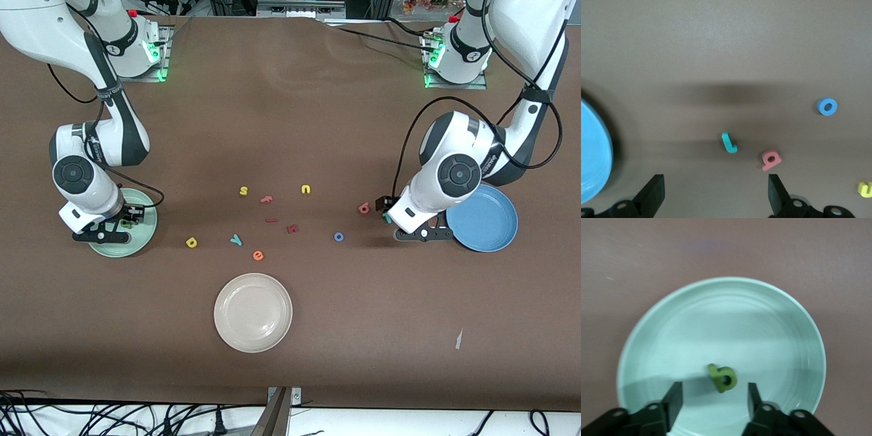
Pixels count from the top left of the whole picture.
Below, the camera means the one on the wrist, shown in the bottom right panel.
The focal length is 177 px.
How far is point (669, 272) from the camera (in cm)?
16.7
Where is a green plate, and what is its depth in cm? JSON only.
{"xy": [762, 322], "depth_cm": 18.2}
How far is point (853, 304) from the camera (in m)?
0.203
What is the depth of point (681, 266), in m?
0.168
